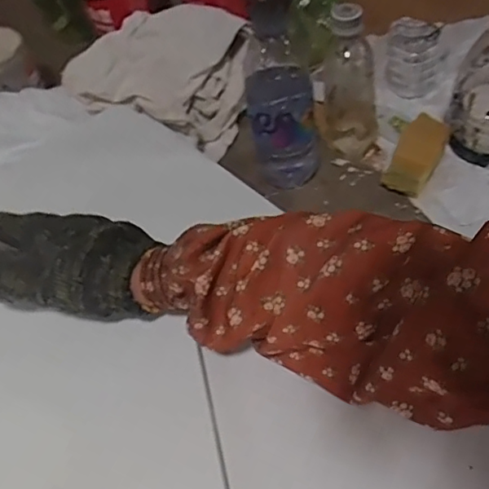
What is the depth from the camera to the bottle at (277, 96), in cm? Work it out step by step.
Edge pixels: (266, 3), (284, 189)
Real size across the line of sight ≈ 20.2 cm
Apparent size = √((284 - 266)² + (189 - 3)²) = 187 px
Focal length ≈ 550 px
Depth = focal length × real size / apparent size = 550 × 20.2 / 187 = 59.4 cm
